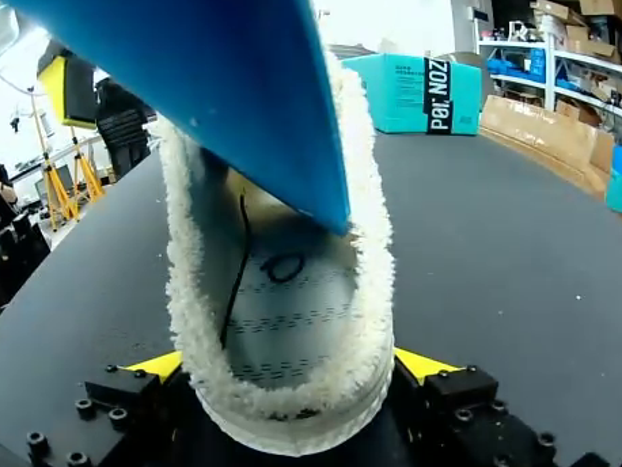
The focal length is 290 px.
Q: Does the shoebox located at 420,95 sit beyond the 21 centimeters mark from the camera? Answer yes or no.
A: Yes
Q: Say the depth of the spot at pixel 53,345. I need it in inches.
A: About 4.3 inches.
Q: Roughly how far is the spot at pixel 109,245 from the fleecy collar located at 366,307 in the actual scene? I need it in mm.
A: Roughly 233 millimeters.
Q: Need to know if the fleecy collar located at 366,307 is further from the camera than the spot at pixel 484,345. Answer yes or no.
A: No
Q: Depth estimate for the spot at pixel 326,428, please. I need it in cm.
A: 6.0 centimeters.
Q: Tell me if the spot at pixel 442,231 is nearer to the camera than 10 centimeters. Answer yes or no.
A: No
